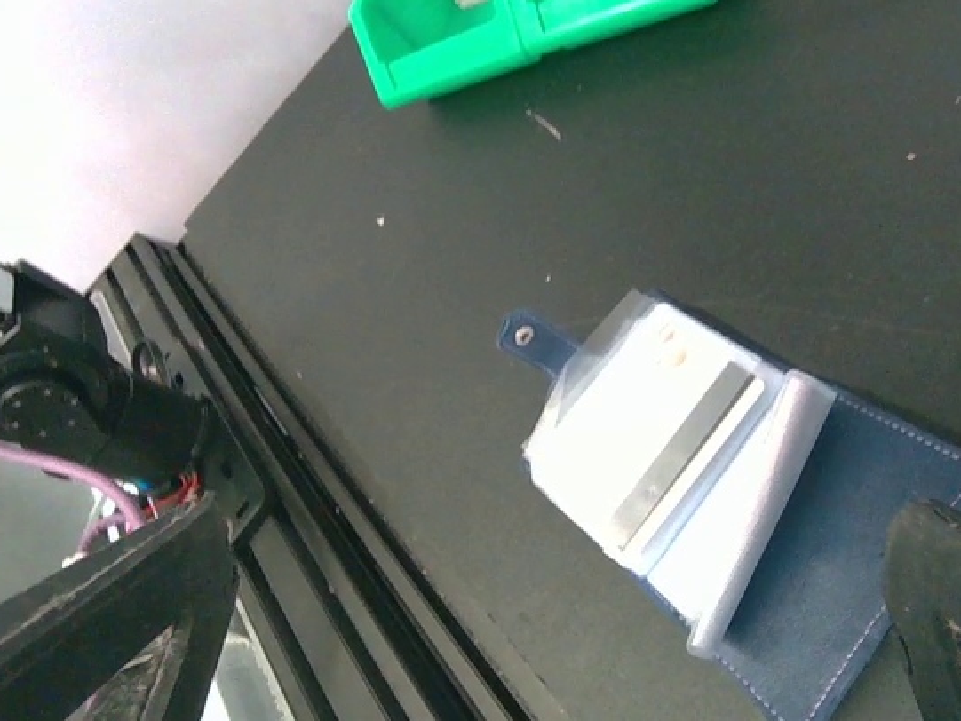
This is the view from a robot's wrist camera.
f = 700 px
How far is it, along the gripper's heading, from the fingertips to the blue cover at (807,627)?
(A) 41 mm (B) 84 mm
B
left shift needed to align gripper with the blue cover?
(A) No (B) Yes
A
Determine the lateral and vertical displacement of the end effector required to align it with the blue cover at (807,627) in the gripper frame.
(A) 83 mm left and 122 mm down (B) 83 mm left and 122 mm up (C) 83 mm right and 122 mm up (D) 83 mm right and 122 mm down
D
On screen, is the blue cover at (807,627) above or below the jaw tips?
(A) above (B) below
B
